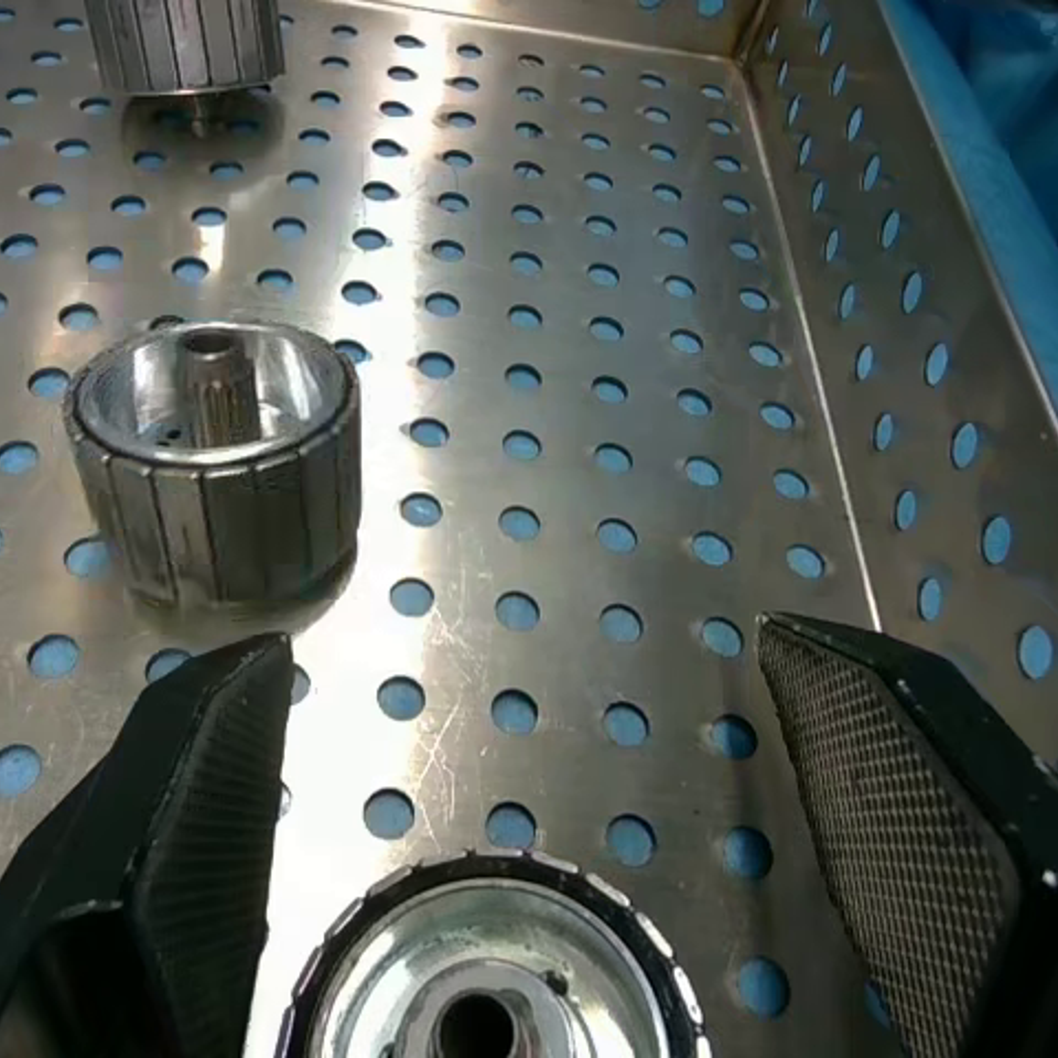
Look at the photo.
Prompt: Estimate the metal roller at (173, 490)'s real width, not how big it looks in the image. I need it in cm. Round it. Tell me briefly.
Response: Just about 4 cm.

